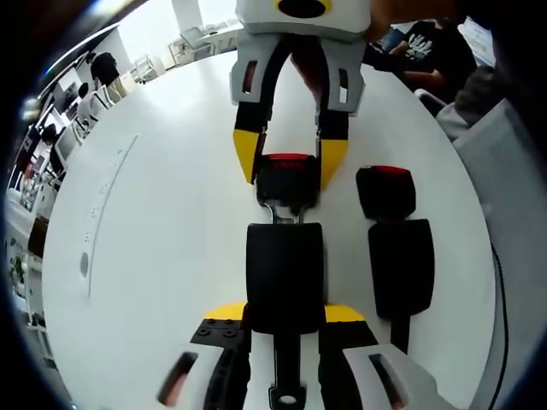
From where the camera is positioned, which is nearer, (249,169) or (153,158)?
(249,169)

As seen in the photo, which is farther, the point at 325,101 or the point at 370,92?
the point at 370,92

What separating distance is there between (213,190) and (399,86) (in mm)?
441

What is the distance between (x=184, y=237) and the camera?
15.0 centimetres

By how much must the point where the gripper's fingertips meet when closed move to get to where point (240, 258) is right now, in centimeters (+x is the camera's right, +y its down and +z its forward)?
(-3.7, -2.6, 2.6)

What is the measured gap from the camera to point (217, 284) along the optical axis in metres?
0.133

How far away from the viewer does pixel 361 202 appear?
15.1 centimetres

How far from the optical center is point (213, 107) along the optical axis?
23.2cm

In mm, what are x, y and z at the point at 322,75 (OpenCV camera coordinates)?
(30, -106, 102)

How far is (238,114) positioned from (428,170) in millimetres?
226

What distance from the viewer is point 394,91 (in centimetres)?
24.8

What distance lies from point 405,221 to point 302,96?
227 mm

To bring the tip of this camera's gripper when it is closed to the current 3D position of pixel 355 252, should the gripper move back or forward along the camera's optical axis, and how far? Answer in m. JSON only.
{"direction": "forward", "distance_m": 0.022}

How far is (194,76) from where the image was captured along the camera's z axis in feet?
1.047

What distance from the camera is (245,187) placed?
0.167m

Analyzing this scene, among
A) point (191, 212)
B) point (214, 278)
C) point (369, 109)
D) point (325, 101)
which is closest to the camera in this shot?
point (325, 101)

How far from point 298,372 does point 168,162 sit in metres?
0.259

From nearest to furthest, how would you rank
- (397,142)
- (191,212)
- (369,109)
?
(191,212) < (397,142) < (369,109)

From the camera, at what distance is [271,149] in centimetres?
18.5

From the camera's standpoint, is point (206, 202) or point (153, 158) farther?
point (153, 158)

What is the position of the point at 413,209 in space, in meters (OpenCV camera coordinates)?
(0.115, -0.007, 0.128)

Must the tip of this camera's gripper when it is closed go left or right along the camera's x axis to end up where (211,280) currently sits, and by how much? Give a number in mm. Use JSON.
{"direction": "left", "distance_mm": 61}

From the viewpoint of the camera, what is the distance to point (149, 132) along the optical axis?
0.228 m

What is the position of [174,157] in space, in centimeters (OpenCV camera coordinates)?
(-13.6, -7.7, 19.2)

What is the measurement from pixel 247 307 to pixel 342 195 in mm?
123

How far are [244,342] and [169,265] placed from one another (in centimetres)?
11.5

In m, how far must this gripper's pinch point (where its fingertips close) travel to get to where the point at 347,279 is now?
0.051
